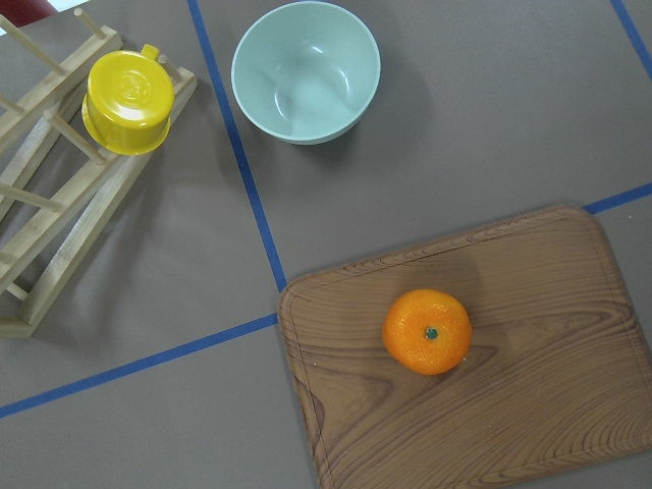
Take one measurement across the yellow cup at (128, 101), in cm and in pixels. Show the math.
Real span ≈ 8.9 cm
Endpoints: (128, 51), (128, 155)
Span in pixels = 155 - 51 = 104 px
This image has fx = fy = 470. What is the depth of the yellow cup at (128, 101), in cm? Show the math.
Depth = focal length · real span / span in pixels = 470 · 8.9 / 104 = 40.2 cm
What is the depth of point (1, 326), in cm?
43.4
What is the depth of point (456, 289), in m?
0.421
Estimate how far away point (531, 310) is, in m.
0.410
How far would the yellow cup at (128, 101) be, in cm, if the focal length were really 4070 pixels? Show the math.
Depth = focal length · real span / span in pixels = 4070 · 8.9 / 104 = 348.3 cm
